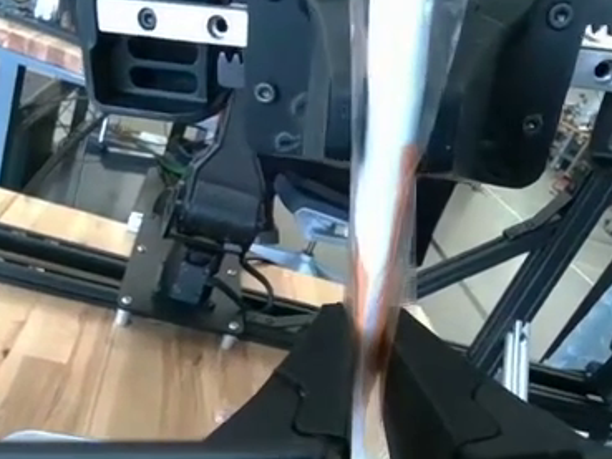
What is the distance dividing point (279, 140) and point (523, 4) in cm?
6.5

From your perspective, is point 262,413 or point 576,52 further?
point 576,52

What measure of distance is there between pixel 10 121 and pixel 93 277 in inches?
45.15

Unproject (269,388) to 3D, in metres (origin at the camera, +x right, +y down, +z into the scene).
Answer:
(-0.005, 0.021, 0.071)

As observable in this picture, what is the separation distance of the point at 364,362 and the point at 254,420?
0.106 ft

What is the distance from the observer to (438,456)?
0.204 feet

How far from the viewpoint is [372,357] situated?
0.09m

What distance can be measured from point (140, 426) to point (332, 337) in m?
0.38

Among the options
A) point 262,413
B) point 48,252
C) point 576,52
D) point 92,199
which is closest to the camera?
point 262,413

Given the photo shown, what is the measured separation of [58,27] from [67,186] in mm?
849

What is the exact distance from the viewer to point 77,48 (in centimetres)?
141.4

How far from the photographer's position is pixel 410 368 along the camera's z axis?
0.08 metres

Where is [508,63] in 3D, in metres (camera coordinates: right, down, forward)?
(0.048, -0.039, 0.127)

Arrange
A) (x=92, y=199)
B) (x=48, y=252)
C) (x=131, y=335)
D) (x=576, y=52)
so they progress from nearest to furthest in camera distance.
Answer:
1. (x=576, y=52)
2. (x=131, y=335)
3. (x=48, y=252)
4. (x=92, y=199)

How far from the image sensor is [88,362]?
1.510ft

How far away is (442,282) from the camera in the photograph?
0.58 metres

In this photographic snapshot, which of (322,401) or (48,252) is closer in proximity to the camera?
(322,401)

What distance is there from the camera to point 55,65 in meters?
1.40

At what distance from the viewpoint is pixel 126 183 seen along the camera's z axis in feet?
8.11

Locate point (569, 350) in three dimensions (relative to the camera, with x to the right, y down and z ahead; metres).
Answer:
(1.349, 0.620, 2.696)

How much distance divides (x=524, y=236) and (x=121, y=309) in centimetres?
42.1

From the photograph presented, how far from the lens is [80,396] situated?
0.42 m

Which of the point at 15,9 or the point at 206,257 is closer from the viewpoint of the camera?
the point at 206,257
